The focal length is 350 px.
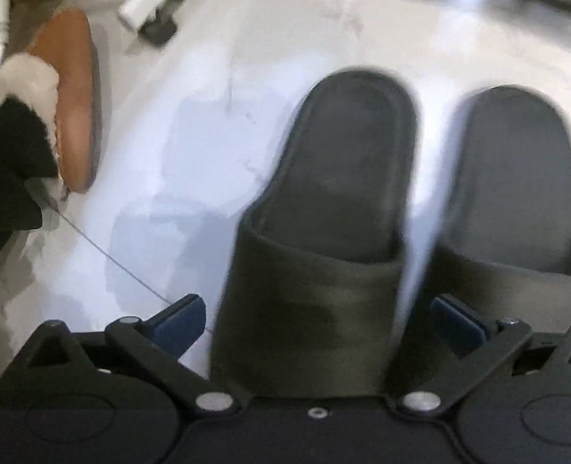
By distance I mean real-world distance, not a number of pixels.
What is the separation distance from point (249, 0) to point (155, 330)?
373 millimetres

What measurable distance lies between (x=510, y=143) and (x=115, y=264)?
33.3cm

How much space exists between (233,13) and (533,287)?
0.38 metres

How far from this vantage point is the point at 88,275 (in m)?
0.30

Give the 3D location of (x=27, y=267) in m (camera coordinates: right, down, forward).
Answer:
(-0.298, 0.042, 0.327)

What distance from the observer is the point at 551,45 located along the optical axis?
0.762 feet

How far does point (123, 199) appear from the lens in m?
0.30

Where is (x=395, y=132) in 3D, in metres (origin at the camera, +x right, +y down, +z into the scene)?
(0.078, -0.071, 0.237)

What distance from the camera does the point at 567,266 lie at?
182 mm

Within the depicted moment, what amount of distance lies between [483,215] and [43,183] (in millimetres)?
409

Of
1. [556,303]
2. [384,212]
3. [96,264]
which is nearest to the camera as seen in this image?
[556,303]

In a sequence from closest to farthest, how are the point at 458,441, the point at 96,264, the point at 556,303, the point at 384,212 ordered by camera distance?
1. the point at 458,441
2. the point at 556,303
3. the point at 384,212
4. the point at 96,264

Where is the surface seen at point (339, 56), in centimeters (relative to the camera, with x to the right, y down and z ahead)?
(4.5, -15.4, 28.3)

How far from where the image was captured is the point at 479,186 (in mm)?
211

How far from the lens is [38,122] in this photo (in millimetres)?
255

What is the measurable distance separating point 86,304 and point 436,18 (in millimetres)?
423

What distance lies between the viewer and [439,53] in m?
0.26

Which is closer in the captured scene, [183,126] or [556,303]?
[556,303]

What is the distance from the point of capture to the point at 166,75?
13.13 inches

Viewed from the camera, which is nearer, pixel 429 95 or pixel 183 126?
pixel 429 95

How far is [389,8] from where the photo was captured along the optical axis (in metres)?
0.28

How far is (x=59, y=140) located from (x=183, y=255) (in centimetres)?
15.8

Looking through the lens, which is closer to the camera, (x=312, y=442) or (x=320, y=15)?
(x=312, y=442)
